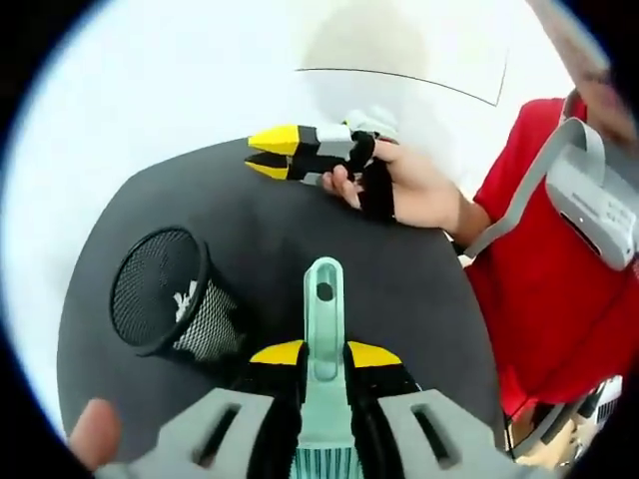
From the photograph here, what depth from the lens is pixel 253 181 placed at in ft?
1.029

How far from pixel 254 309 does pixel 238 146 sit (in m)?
0.377

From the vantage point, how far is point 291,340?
16.8cm

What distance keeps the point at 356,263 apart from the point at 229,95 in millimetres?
463

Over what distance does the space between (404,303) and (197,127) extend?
56.6cm

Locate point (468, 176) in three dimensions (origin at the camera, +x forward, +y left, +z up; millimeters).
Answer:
(618, -528, 249)

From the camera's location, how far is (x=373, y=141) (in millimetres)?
209

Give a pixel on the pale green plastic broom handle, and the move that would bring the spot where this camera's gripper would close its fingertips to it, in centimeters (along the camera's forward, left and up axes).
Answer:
(322, 319), offset (0.2, -0.1, 0.3)

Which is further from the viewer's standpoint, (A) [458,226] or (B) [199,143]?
(B) [199,143]

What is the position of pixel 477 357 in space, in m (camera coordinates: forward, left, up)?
(0.145, -0.151, -0.113)

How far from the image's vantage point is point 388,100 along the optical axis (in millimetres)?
418

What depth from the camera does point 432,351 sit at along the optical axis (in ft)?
0.514

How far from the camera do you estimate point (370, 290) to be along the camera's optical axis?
19.9 centimetres

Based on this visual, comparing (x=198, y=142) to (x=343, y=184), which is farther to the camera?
(x=198, y=142)

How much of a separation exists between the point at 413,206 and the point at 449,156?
49.7cm

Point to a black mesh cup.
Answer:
(175, 304)

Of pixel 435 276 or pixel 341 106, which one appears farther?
pixel 341 106

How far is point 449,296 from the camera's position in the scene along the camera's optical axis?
7.50 inches

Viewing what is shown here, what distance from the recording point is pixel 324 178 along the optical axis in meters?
0.234
